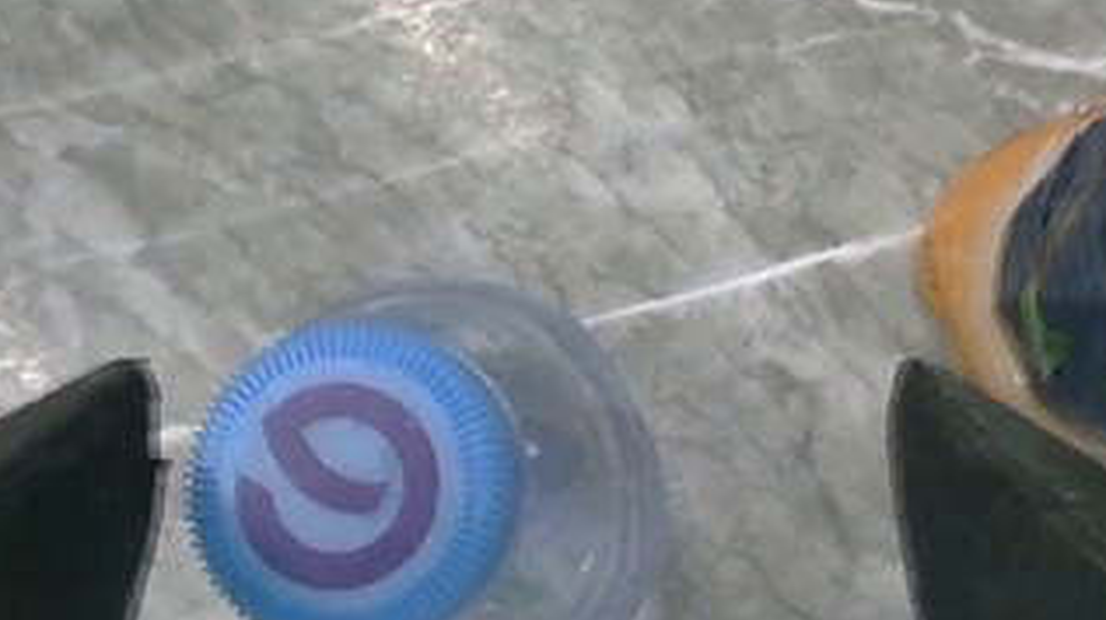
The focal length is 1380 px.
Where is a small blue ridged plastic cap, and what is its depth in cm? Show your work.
Location: (351, 513)
Opposite edges: (190, 485), (519, 485)
Size in pixels = 519 − 190 = 329 px
Real size ≈ 3.2 cm
Depth = focal length × real size ÷ size in pixels = 1380 × 3.2 ÷ 329 = 13.4 cm
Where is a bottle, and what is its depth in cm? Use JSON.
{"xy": [421, 481], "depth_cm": 12.8}
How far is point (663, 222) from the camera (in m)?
0.295
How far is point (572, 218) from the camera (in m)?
0.295
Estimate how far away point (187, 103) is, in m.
0.298
